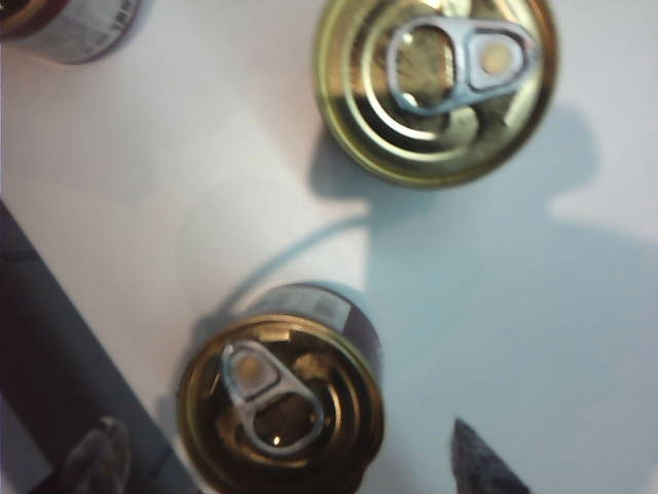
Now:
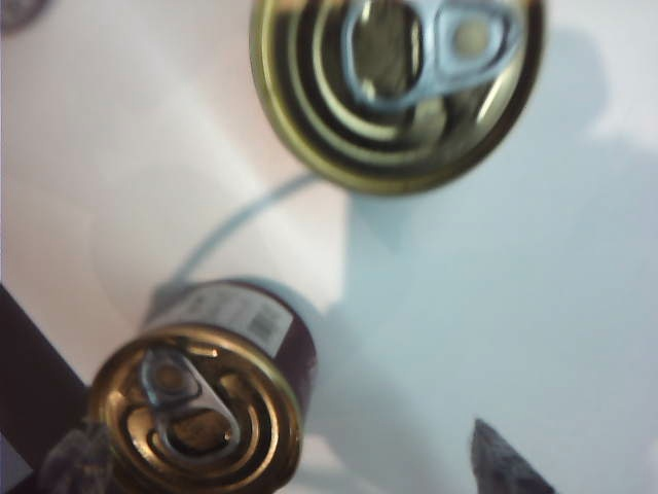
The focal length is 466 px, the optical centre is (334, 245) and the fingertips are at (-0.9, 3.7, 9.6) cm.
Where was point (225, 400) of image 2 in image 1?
[304, 382]
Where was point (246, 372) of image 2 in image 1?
[319, 350]
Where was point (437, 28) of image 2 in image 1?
[468, 49]
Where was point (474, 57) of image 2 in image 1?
[500, 72]
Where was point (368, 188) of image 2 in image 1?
[410, 183]
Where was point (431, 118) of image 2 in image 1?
[464, 124]
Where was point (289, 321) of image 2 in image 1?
[347, 308]
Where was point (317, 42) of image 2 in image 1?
[366, 60]
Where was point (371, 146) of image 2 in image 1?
[412, 148]
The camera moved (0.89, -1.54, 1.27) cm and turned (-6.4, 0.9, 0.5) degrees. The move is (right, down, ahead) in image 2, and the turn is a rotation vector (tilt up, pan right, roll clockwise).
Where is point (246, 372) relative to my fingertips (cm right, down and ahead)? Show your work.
Match in image 1: (319, 350)
Lens distortion: small
With the camera's turn undone = (319, 350) rotated by (6.4, -0.9, -0.5) degrees = (313, 297)
Shift in y = 297 - 372 = -75 px
Pixels from centre = 297 - 245 = 52 px
Depth = (focal length × move down - pixels from centre × move ahead) / shift = (466 × (-1.54) - 52 × 1.27) / (-75) = (-717.64 - 66.04) / (-75) = -783.68 / (-75) = 10.4 cm
Right of the camera = (x - centre x) × depth / focal length = (246 - 334) × 10.4 / 466 = -2.0 cm
Down from the camera = (y - centre y) × depth / focal length = (372 - 245) × 10.4 / 466 = 2.8 cm
From the fingertips = (right, down, depth) - fingertips = (-2.0, 2.8, 10.4) - (-0.9, 3.7, 9.6) = (-1.1, -0.9, 0.8) cm
Between the fingers? maybe
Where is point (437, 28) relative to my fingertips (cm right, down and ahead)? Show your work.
Match in image 1: (468, 49)
Lens distortion: small
With the camera's turn undone = (468, 49) rotated by (6.4, -0.9, -0.5) degrees = (465, -16)
Shift in y = -16 - 28 = -44 px
Pixels from centre = -16 - 245 = -261 px
Depth = (focal length × move down - pixels from centre × move ahead) / shift = (466 × (-1.54) - (-261) × 1.27) / (-44) = (-717.64 - (-331.47)) / (-44) = -386.17 / (-44) = 8.8 cm
Right of the camera = (x - centre x) × depth / focal length = (437 - 334) × 8.8 / 466 = 1.9 cm
Down from the camera = (y - centre y) × depth / focal length = (28 - 245) × 8.8 / 466 = -4.1 cm
From the fingertips = (right, down, depth) - fingertips = (1.9, -4.1, 8.8) - (-0.9, 3.7, 9.6) = (2.8, -7.8, -0.8) cm
Between the fingers? no
